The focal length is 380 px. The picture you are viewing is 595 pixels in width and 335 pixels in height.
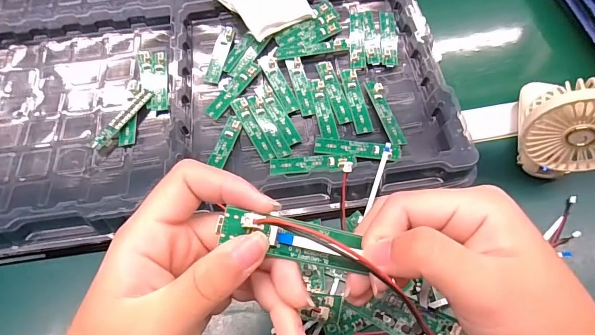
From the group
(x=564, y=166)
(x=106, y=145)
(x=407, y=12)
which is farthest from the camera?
(x=407, y=12)

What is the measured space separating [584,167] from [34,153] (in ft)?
1.76

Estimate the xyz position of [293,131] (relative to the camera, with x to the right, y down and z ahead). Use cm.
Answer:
(-0.4, -3.8, 39.3)

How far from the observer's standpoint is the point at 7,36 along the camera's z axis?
1.523ft

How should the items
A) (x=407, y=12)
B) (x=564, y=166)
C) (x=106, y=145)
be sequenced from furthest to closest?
(x=407, y=12) > (x=106, y=145) > (x=564, y=166)

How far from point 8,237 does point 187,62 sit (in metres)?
0.24

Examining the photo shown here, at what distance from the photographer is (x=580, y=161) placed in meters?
0.34

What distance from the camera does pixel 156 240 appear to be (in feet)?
0.50

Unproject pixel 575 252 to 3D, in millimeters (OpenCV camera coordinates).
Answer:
(257, 79, 352)

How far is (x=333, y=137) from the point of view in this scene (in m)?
0.39

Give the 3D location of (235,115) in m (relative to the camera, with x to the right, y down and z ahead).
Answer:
(-0.066, -0.056, 0.405)

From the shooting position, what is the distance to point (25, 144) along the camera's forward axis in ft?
1.32

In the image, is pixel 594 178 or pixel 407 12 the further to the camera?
pixel 407 12

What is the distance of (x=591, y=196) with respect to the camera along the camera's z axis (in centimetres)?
37.1

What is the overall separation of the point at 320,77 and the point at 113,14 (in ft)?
0.86

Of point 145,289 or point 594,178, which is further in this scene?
point 594,178

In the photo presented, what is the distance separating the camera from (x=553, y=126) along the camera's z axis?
32.2cm

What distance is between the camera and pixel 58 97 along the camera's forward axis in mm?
434

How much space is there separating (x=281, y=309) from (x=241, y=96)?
0.962 ft

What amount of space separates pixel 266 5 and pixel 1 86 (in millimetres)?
321

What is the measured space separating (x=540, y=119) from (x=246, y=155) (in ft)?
0.88

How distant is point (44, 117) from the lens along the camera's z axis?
42.1cm

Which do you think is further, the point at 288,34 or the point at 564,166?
the point at 288,34
